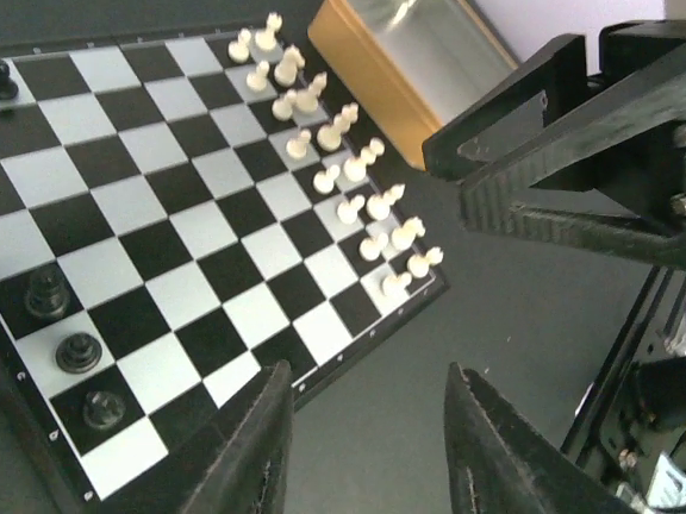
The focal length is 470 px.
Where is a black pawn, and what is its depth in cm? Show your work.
Pixel: (1, 88)
Edges: (1, 60), (1, 100)
Apparent span = 100 - 60 = 40 px
Actual span ~ 2.3 cm
Distance from the camera = focal length * actual span / apparent span = 470 * 2.3 / 40 = 27.0 cm
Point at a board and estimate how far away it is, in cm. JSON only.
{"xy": [142, 174], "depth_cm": 28.6}
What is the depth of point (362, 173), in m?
0.373
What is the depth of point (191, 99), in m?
0.328
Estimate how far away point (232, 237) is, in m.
0.300
